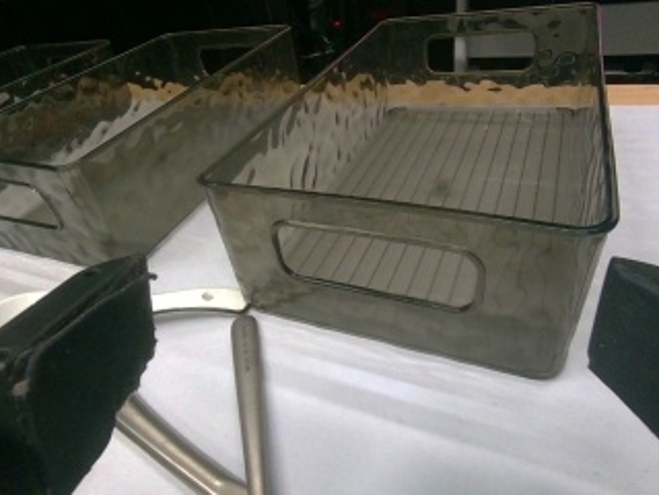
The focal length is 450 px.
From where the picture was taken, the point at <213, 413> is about 190 millimeters away.
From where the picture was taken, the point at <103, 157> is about 241 millimeters away.
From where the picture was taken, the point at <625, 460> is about 151 millimeters away.
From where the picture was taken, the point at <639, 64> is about 1759 millimeters away.
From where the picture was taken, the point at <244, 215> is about 188 millimeters away.
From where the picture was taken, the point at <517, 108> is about 364 millimeters away.
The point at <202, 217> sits 313 millimeters from the camera.
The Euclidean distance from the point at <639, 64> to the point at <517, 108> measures 1857 millimeters.
